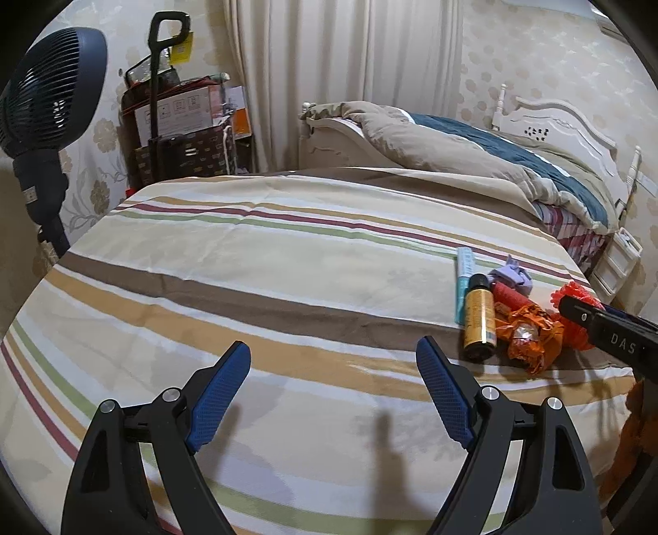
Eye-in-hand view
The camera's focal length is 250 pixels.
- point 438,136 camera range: 560 millimeters
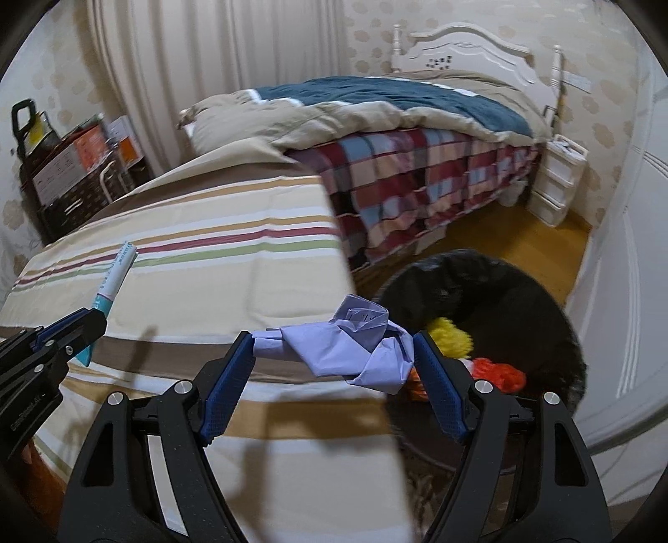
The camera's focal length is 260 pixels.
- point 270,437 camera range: 118 millimeters
